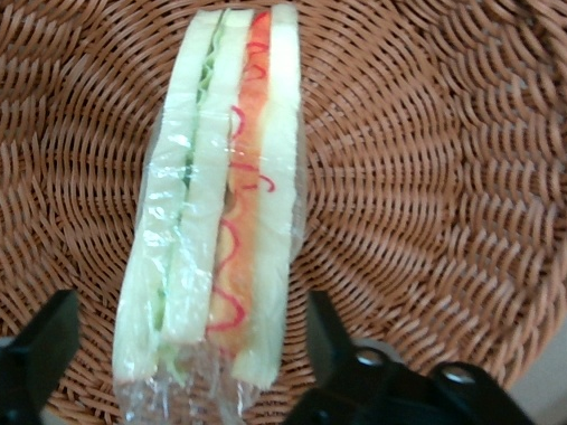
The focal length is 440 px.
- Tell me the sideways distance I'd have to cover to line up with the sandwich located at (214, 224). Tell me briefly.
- 0.008 m to the right, approximately.
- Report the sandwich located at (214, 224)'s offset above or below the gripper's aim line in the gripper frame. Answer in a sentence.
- Offset is 0.037 m up.
